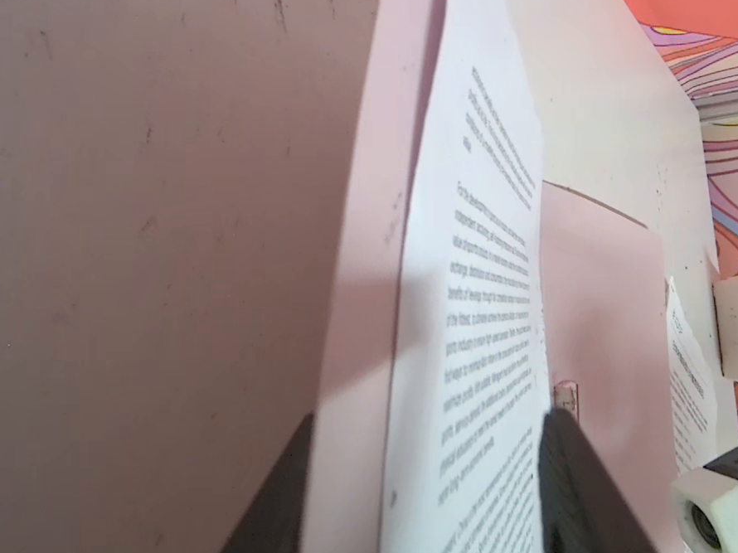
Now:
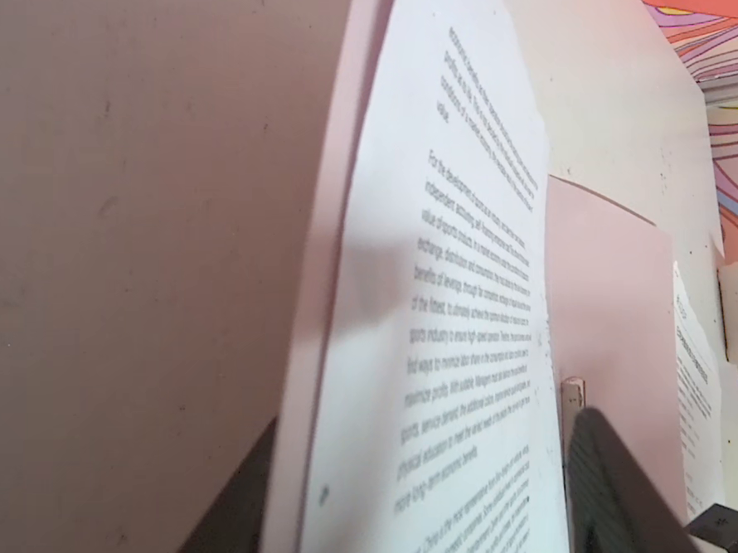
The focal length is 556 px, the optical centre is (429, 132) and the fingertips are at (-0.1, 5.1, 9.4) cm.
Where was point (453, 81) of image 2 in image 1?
[475, 114]
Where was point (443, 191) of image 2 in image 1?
[468, 215]
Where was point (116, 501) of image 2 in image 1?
[155, 502]
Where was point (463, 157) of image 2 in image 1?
[482, 181]
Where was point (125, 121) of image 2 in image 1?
[164, 146]
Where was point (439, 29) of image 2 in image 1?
[465, 69]
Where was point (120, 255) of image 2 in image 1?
[160, 272]
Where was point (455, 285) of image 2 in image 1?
[476, 296]
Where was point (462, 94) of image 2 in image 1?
[481, 124]
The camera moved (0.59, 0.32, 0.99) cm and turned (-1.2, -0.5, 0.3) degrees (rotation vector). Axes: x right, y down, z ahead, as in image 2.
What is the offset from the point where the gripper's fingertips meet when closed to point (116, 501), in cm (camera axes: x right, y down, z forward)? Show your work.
Match in image 1: (155, 502)
Lens distortion: small
Without the rotation = (155, 502) rotated by (1.2, 0.5, -0.3) degrees = (167, 485)
Disparity in x = 167 - 116 = 51 px
Pixels from centre = 167 - 429 = -262 px
Depth = (focal length * move right - pixels from centre * move ahead) / disparity = (556 * 0.59 - (-262) * 0.99) / 51 = (328.04 - (-259.38)) / 51 = 587.42 / 51 = 11.5 cm
Right of the camera ≈ -6.5 cm
Down from the camera ≈ 7.2 cm
From the fingertips = (right, down, depth) - fingertips = (-6.5, 7.2, 11.5) - (-0.1, 5.1, 9.4) = (-6.4, 2.1, 2.1) cm
Is that point where the fingertips would close? no
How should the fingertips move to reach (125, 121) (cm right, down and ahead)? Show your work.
Match in image 1: (164, 146)
Lens distortion: small
Without the rotation = (164, 146) rotated by (1.2, 0.5, -0.3) degrees = (170, 136)
Disparity in x = 170 - 125 = 45 px
Pixels from centre = 170 - 429 = -259 px
Depth = (focal length * move right - pixels from centre * move ahead) / disparity = (556 * 0.59 - (-259) * 0.99) / 45 = (328.04 - (-256.41)) / 45 = 584.45 / 45 = 13.0 cm
Right of the camera = (x - centre x) * depth / focal length = (125 - 429) * 13.0 / 556 = -7.1 cm
Down from the camera = (y - centre y) * depth / focal length = (121 - 132) * 13.0 / 556 = -0.3 cm
From the fingertips = (right, down, depth) - fingertips = (-7.1, -0.3, 13.0) - (-0.1, 5.1, 9.4) = (-7.0, -5.4, 3.6) cm
Is that point where the fingertips would close? no
